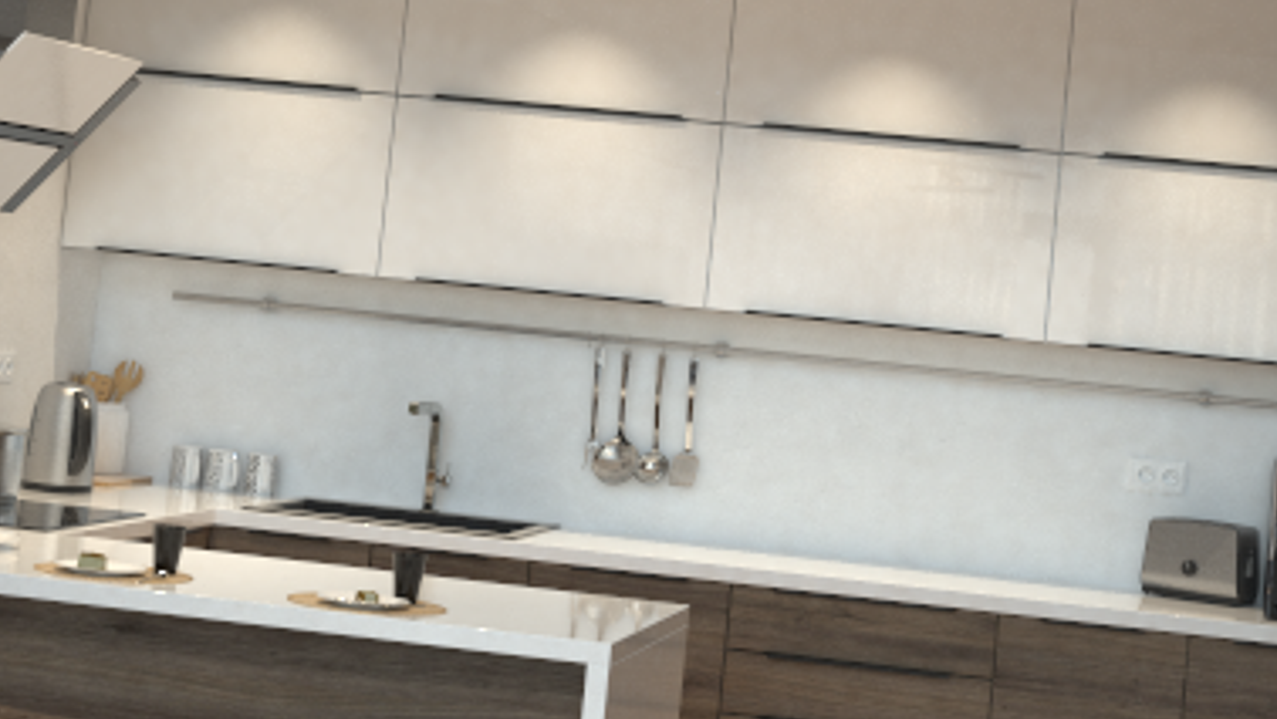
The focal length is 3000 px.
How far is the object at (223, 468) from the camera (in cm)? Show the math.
Endpoints: (168, 465), (277, 476)
Actual size ≈ 29.1 cm
Size in the image = √((277 - 168)² + (476 - 465)²) = 110 px
Depth = focal length · actual size / size in the image = 3000 · 29.1 / 110 = 793.6 cm
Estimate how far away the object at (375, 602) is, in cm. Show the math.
Endpoints: (288, 594), (444, 609)
Actual size ≈ 29.6 cm
Size in the image = √((444 - 288)² + (609 - 594)²) = 157 px
Depth = focal length · actual size / size in the image = 3000 · 29.6 / 157 = 565.6 cm
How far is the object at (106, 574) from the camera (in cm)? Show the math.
Endpoints: (32, 570), (196, 580)
Actual size ≈ 31.7 cm
Size in the image = √((196 - 32)² + (580 - 570)²) = 164 px
Depth = focal length · actual size / size in the image = 3000 · 31.7 / 164 = 579.9 cm
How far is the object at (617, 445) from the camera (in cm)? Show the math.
Endpoints: (628, 347), (628, 481)
Actual size ≈ 35.1 cm
Size in the image = 481 - 347 = 134 px
Depth = focal length · actual size / size in the image = 3000 · 35.1 / 134 = 785.8 cm
